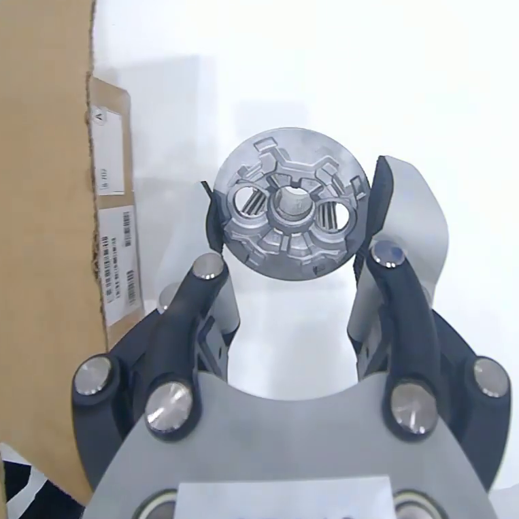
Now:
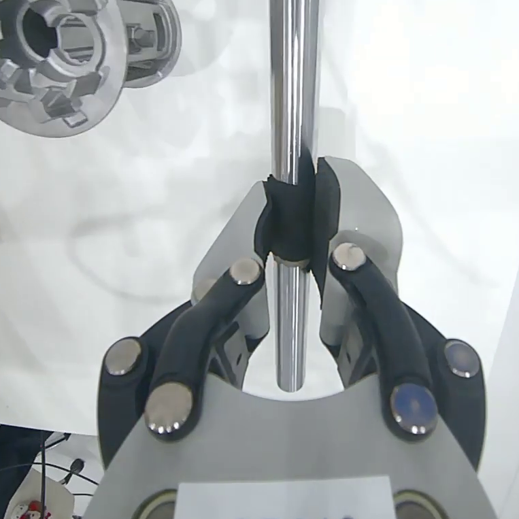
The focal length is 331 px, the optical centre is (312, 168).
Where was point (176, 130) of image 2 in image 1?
hidden
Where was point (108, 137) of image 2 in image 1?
hidden
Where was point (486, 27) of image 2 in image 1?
[503, 188]
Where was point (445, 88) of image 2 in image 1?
[489, 214]
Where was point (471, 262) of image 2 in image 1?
[513, 309]
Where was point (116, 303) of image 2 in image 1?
[294, 341]
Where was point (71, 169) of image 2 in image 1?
hidden
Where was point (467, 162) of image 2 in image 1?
[503, 250]
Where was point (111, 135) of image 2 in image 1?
hidden
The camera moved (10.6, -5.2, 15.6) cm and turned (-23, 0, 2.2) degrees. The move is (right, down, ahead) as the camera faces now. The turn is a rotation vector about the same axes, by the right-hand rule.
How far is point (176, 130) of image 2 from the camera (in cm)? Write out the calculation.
In image 1: hidden, so can't triangulate
Depth ≈ 14.9 cm
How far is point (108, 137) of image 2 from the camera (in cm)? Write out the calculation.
In image 1: hidden, so can't triangulate
Depth ≈ 15.3 cm
